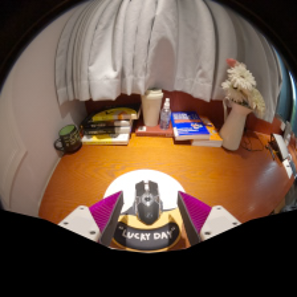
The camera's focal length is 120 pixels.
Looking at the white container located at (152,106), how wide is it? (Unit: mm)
71 millimeters
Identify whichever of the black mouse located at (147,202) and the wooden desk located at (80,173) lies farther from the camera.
the wooden desk
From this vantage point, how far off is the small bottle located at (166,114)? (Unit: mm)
453 millimeters
